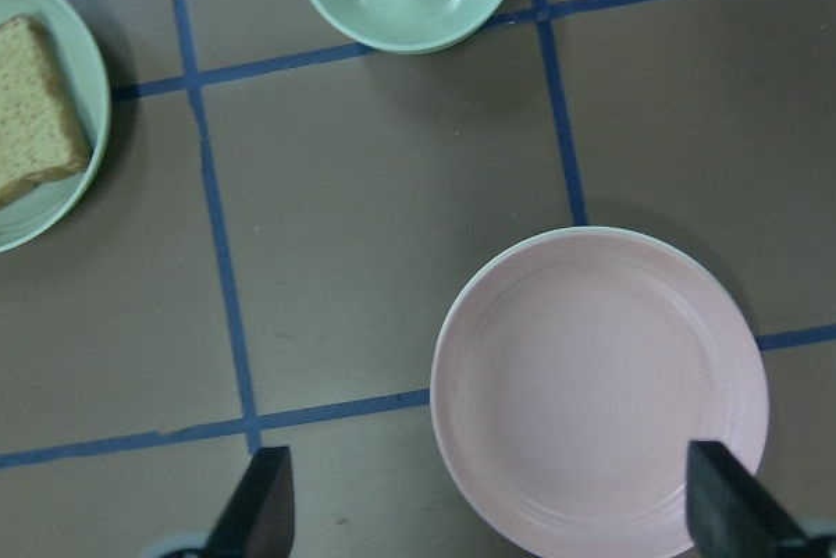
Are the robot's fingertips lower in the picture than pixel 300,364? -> Yes.
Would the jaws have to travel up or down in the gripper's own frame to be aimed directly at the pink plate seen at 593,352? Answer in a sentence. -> Shift down.
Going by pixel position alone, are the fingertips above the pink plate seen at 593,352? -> No.
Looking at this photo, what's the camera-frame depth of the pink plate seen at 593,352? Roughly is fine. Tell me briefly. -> About 0.42 m.
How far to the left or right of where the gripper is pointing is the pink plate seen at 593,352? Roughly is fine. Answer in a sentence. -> It's 0.09 m right.
